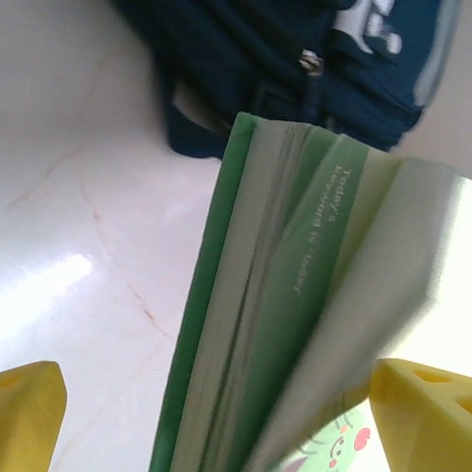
(1) Would tapping the bag at (352, 68) from the left move it closer to the middle of the image? Format: JSON
Solution: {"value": "no"}
(2) To lose sight of the bag at (352, 68) as quickly as possible by panning, which way should the camera go, right or left? Format: JSON
Solution: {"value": "left"}
